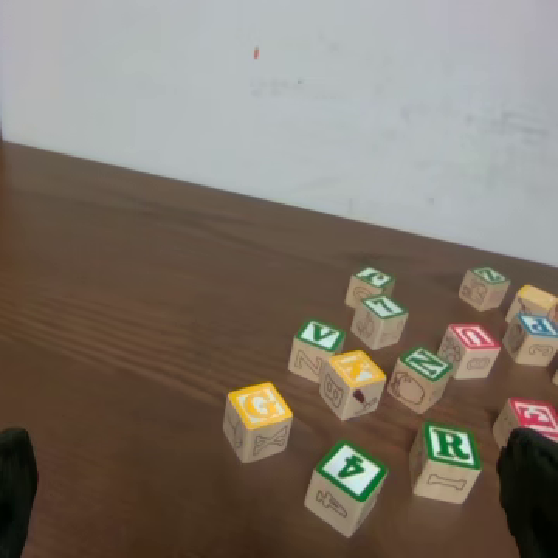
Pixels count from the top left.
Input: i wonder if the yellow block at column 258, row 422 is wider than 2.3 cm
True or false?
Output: true
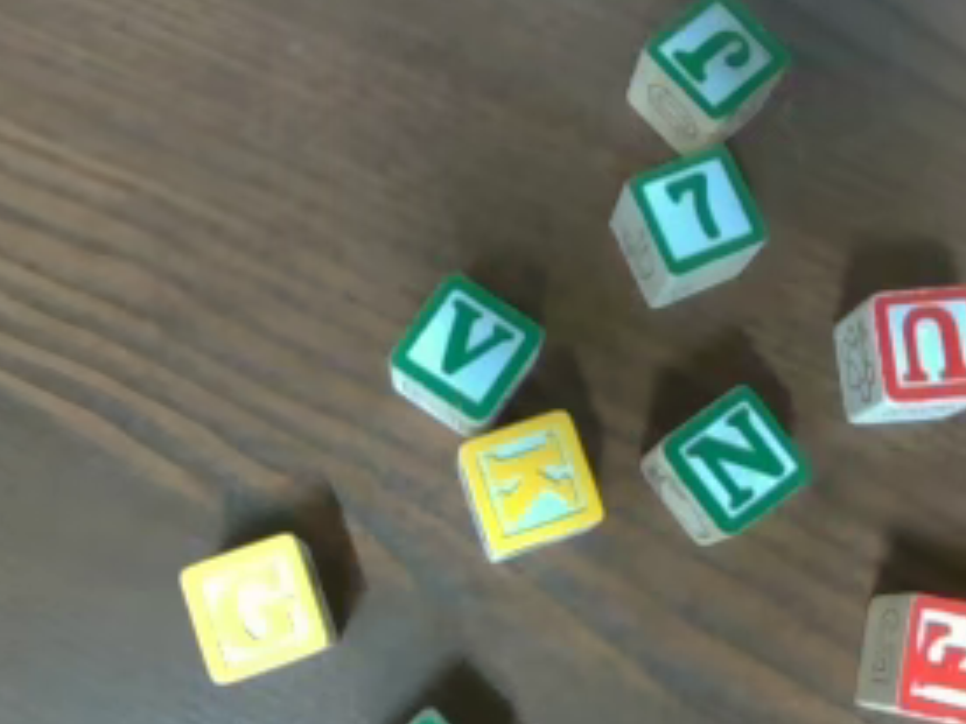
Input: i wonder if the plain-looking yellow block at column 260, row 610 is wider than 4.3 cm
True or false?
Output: false
